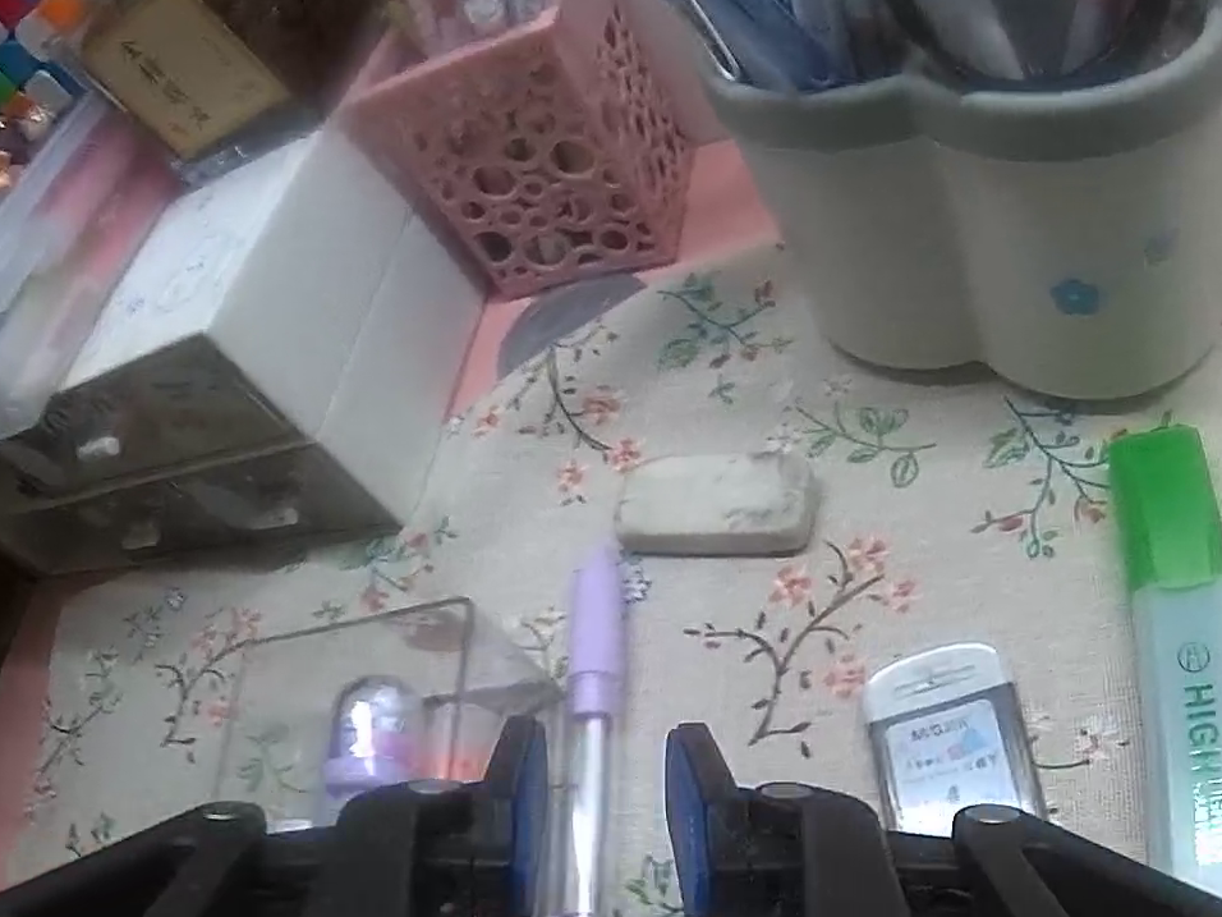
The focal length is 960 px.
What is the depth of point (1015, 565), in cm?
20.1
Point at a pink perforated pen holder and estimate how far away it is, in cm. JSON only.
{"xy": [540, 145], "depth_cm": 27.6}
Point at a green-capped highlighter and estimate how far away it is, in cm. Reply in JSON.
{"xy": [1186, 643], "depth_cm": 16.1}
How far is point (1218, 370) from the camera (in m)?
0.198
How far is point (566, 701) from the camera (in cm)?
23.2
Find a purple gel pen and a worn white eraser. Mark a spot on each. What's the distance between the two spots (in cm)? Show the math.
Purple gel pen: at (592, 723), depth ≈ 22.5 cm
Worn white eraser: at (716, 505), depth ≈ 23.6 cm
Difference in the image plane ≈ 6.0 cm
Depth difference = 23.6 - 22.5 = 1.1 cm
Distance = √(difference in the image plane² + depth difference²) = √(6.0² + 1.1²) = 6.1 cm
